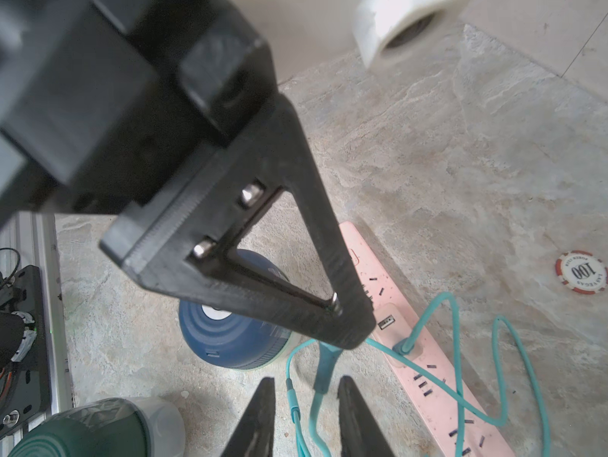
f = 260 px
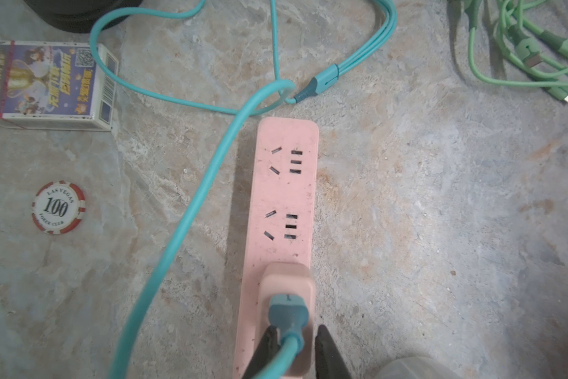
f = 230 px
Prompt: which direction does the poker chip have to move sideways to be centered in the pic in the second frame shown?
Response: Right

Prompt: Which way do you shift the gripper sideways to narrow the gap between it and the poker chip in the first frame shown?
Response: Right

